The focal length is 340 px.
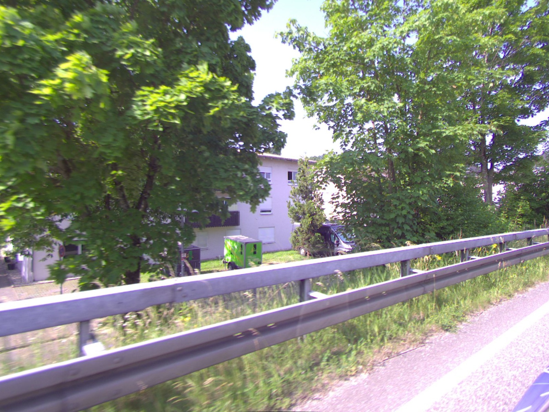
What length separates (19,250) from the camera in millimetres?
12584

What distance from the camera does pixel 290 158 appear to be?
3206 cm

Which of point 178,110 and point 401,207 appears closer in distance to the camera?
point 178,110

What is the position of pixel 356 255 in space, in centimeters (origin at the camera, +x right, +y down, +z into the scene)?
(192, 110, 790)

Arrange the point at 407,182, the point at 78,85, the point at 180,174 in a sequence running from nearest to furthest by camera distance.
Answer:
the point at 78,85 → the point at 180,174 → the point at 407,182

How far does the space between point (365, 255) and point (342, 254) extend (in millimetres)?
768

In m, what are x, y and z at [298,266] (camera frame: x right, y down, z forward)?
(1.55, 3.81, 22.39)

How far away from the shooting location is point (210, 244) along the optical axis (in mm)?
27526

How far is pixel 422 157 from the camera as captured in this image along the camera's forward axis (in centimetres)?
862

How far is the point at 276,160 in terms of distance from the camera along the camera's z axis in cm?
3219

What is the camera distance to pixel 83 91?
3157mm

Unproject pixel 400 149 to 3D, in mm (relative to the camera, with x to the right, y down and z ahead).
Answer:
(2996, -1281, 8039)

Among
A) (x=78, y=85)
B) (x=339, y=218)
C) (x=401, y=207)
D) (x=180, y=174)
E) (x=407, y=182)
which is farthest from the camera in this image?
(x=339, y=218)

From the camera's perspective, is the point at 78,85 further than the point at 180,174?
No

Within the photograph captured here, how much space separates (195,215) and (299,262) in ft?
62.4

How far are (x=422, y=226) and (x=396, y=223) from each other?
4.24 feet

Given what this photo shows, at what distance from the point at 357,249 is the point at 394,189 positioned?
2.17 m

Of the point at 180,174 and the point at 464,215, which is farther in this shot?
the point at 464,215

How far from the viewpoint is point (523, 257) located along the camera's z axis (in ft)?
22.6

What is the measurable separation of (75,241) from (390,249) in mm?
6214

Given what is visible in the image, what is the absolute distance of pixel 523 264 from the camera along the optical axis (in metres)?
7.28

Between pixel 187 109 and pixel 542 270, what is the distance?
7.69m

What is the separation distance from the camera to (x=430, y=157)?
25.5ft
